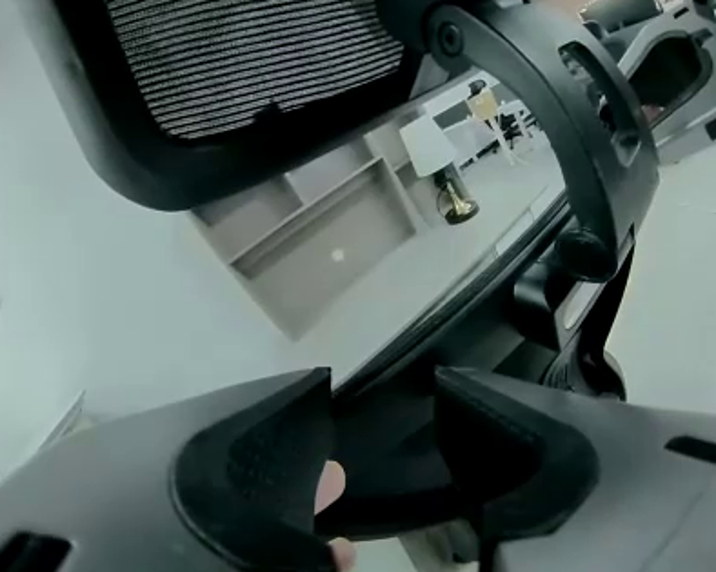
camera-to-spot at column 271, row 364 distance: 95.4 cm
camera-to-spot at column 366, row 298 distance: 89.4 cm
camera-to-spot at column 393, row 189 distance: 95.8 cm
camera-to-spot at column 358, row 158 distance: 89.2 cm
